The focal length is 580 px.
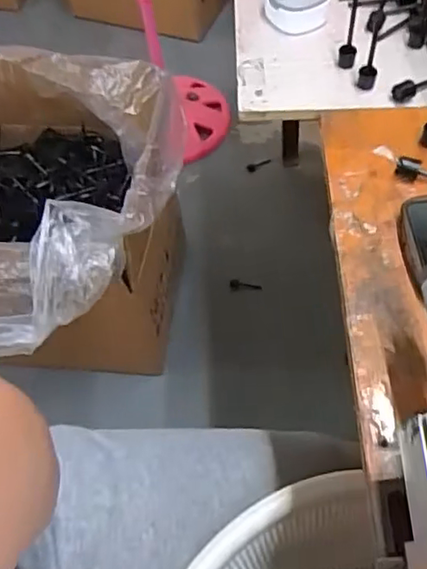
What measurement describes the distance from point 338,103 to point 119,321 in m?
0.642

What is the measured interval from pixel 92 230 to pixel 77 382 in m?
0.507

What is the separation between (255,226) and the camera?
1247 mm

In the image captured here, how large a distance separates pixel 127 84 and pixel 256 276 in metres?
0.477

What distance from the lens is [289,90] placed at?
0.460 m

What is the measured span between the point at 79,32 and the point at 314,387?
1.262 metres

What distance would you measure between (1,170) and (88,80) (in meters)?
0.225

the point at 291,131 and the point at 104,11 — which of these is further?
the point at 104,11

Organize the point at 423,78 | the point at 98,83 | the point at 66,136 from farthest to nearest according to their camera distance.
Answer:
the point at 66,136, the point at 98,83, the point at 423,78

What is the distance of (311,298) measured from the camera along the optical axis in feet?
3.670

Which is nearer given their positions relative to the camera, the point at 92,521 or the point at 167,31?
the point at 92,521

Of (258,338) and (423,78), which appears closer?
(423,78)

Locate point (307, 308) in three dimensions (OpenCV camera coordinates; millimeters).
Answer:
(180, 43, 1112)

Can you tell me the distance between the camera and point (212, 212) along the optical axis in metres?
1.297

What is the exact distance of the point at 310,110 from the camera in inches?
17.52

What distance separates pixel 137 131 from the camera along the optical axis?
35.66 inches

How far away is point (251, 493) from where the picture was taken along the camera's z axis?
0.508 m

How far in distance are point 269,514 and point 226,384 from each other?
2.076ft

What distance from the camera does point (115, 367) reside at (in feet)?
3.620

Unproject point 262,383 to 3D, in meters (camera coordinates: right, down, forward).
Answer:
(0.092, 0.179, 1.096)

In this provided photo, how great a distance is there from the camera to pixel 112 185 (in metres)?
0.994

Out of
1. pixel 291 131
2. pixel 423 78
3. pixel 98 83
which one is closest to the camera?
pixel 423 78

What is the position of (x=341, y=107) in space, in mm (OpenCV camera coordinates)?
(104, -143, 451)
